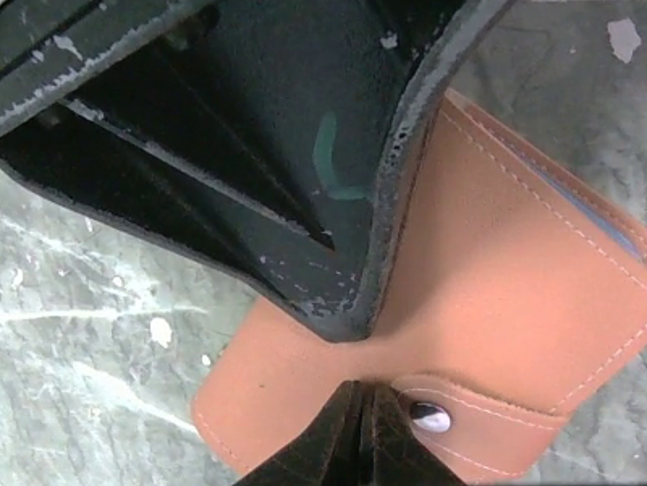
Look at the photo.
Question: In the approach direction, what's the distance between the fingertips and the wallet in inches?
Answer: About 0.3 in.

